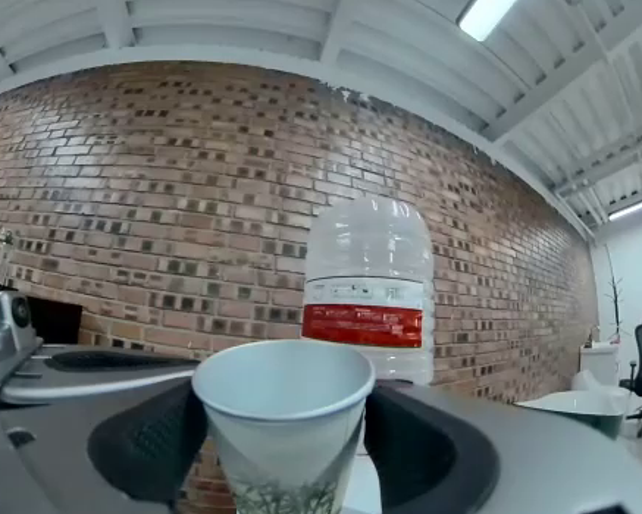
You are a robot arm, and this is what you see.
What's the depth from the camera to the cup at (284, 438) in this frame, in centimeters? About 5.2 centimeters.
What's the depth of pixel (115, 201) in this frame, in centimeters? About 60.1 centimeters.
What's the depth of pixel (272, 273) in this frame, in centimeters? About 73.5 centimeters.
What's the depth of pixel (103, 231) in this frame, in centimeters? About 56.2 centimeters.
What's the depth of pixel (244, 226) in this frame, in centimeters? About 74.5 centimeters.
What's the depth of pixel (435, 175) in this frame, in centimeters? About 119.7 centimeters.
